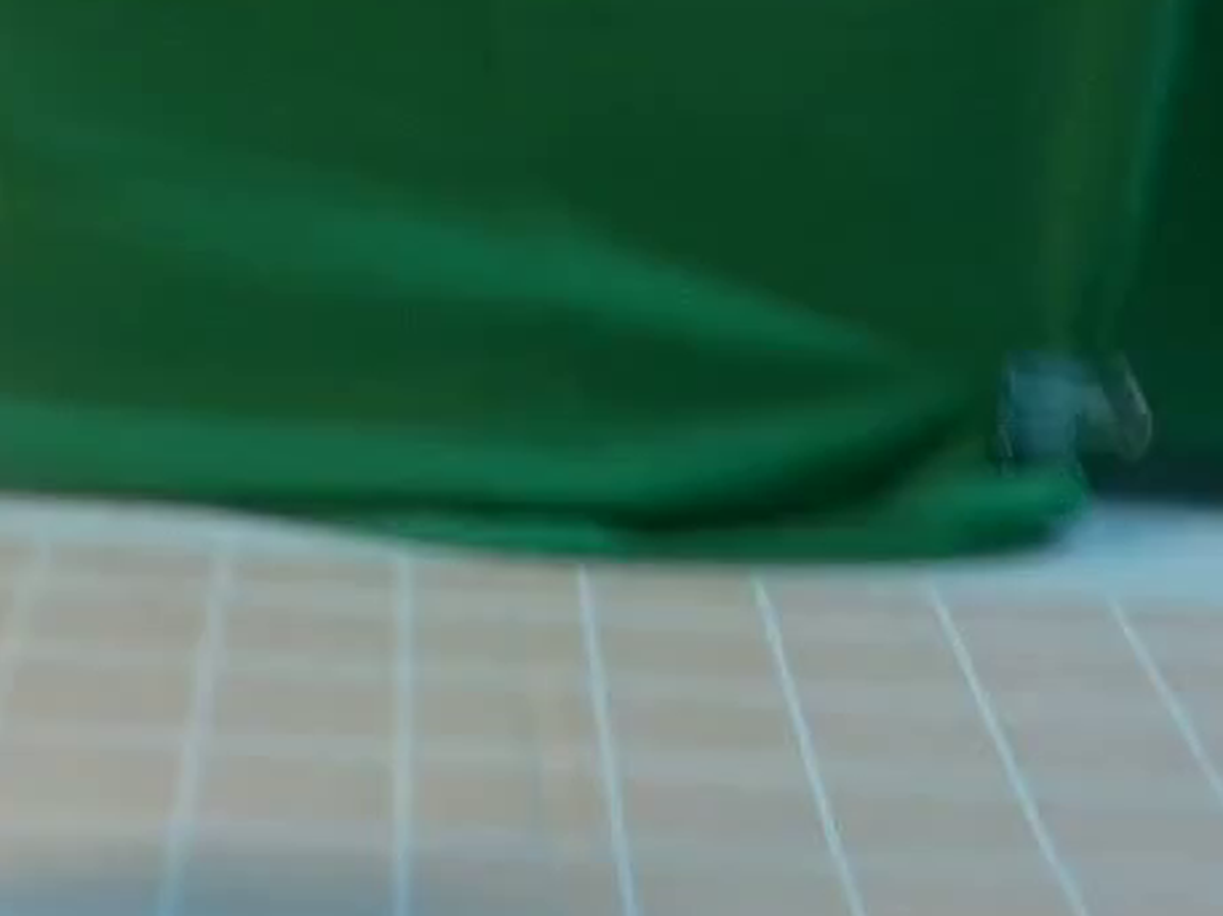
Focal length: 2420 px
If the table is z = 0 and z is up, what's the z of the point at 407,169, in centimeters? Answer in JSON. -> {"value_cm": 9.7}
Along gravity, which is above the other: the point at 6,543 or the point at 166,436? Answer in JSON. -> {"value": "point at 166,436"}
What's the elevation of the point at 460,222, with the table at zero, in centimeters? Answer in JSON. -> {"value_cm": 8.4}
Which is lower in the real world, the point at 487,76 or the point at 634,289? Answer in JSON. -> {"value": "point at 634,289"}
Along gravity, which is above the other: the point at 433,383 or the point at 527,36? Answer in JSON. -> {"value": "point at 527,36"}
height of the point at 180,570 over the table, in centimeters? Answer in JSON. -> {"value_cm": 0.0}
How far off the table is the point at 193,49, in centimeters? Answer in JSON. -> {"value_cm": 12.3}
